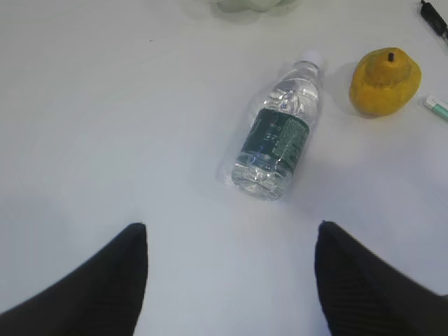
How much further along its pointing direction must the tool tip go to reach the level of the bottle (cm)? No need to be exact. Return JSON. -> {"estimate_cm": 23}
How far ahead along the tool axis is the pear from the TCP (cm)? No need to be exact. Return JSON. -> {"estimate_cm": 25}
need to line up on the pear, how much each way
In cm, please. No need to be exact. Return JSON. Count right and down as positive. -> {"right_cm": 16, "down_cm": -2}
Give the horizontal offset in the image from the fingertips to the bottle. In cm, please. No need to be exact. Return JSON. Count right as positive. -> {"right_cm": 5}
